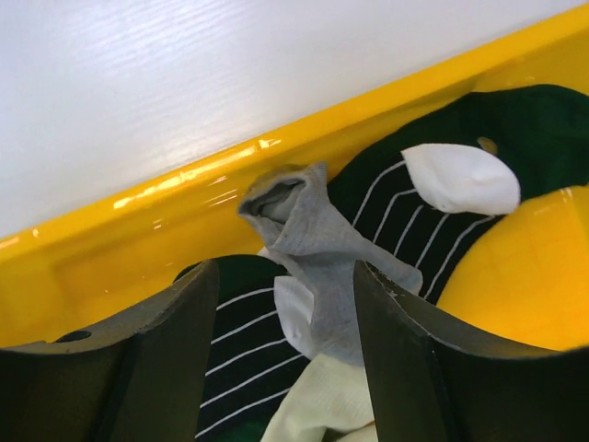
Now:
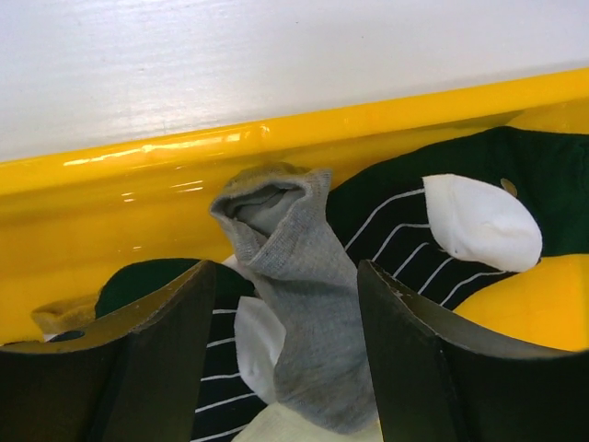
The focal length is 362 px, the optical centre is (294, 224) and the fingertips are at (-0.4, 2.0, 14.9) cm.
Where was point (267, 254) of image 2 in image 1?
[286, 237]
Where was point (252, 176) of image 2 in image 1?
[265, 179]
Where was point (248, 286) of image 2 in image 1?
[280, 269]
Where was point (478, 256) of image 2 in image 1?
[463, 207]
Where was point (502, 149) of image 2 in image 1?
[475, 112]
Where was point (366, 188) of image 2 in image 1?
[361, 169]
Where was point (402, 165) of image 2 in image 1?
[387, 144]
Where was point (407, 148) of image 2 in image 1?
[390, 129]
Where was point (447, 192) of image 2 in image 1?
[424, 159]
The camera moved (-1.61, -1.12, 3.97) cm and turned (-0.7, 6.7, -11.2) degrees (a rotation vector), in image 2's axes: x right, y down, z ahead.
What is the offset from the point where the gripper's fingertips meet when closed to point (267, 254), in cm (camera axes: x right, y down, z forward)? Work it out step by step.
In image 1: (286, 237)
Lens distortion: small
Without the rotation = (286, 237) rotated by (0.7, -6.7, 11.2) degrees = (242, 227)
Shift in y = 227 - 254 = -27 px
Pixels from centre = 227 - 224 = 3 px
Depth = (focal length × move down - pixels from centre × move ahead) / shift = (362 × (-1.12) - 3 × 3.97) / (-27) = (-405.44 - 11.91) / (-27) = -417.35 / (-27) = 15.5 cm
Right of the camera = (x - centre x) × depth / focal length = (267 - 294) × 15.5 / 362 = -1.2 cm
Down from the camera = (y - centre y) × depth / focal length = (254 - 224) × 15.5 / 362 = 1.3 cm
From the fingertips = (right, down, depth) - fingertips = (-1.2, 1.3, 15.5) - (-0.4, 2.0, 14.9) = (-0.8, -0.7, 0.6) cm
Between the fingers? maybe
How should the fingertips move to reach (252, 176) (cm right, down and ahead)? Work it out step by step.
In image 1: (265, 179)
Lens distortion: small
Without the rotation = (265, 179) rotated by (0.7, -6.7, 11.2) degrees = (232, 165)
Shift in x = 232 - 252 = -20 px
Pixels from centre = 232 - 294 = -62 px
Depth = (focal length × move right - pixels from centre × move ahead) / shift = (362 × (-1.61) - (-62) × 3.97) / (-20) = (-582.82 - (-246.14)) / (-20) = -336.68 / (-20) = 16.8 cm
Right of the camera = (x - centre x) × depth / focal length = (252 - 294) × 16.8 / 362 = -1.9 cm
Down from the camera = (y - centre y) × depth / focal length = (176 - 224) × 16.8 / 362 = -2.2 cm
From the fingertips = (right, down, depth) - fingertips = (-1.9, -2.2, 16.8) - (-0.4, 2.0, 14.9) = (-1.5, -4.2, 1.9) cm
Between the fingers? no
